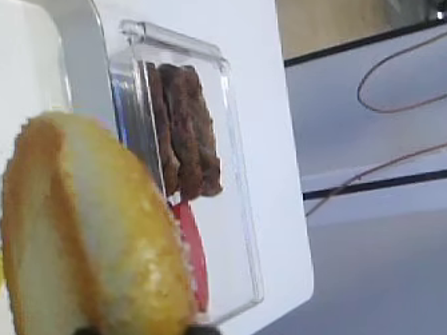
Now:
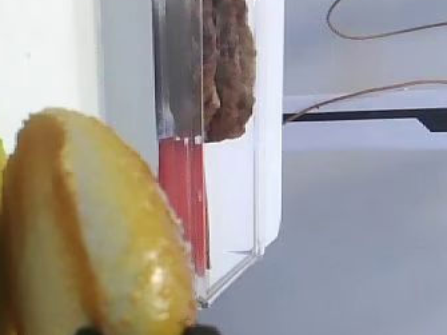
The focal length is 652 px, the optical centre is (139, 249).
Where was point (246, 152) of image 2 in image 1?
[232, 208]
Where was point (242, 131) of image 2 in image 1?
[217, 188]
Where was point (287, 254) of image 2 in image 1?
[365, 331]
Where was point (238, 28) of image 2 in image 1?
[190, 103]
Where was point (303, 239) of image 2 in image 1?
[379, 314]
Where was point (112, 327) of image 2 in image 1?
moved
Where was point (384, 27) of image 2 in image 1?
[421, 97]
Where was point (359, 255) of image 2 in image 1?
[441, 325]
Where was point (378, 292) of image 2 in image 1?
out of view
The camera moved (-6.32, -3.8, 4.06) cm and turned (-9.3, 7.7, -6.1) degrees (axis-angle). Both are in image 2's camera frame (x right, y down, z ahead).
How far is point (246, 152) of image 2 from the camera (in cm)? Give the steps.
In image 1: (232, 208)
Lens distortion: small
Without the rotation = (232, 208) rotated by (9.3, -7.7, 6.1) degrees = (154, 106)
Parallax in x = 154 − 246 = -92 px
Pixels from centre = 154 − 139 = 15 px
Depth = (focal length × move right − pixels from centre × move ahead) / parallax = (652 × (-6.32) − 15 × 4.06) / (-92) = (-4120.64 − 60.9) / (-92) = -4181.54 / (-92) = 45.5 cm
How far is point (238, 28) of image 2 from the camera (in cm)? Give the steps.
In image 1: (190, 103)
Lens distortion: small
Without the rotation = (190, 103) rotated by (9.3, -7.7, 6.1) degrees = (124, -11)
Parallax in x = 124 − 238 = -114 px
Pixels from centre = 124 − 139 = -15 px
Depth = (focal length × move right − pixels from centre × move ahead) / parallax = (652 × (-6.32) − (-15) × 4.06) / (-114) = (-4120.64 − (-60.9)) / (-114) = -4059.74 / (-114) = 35.6 cm
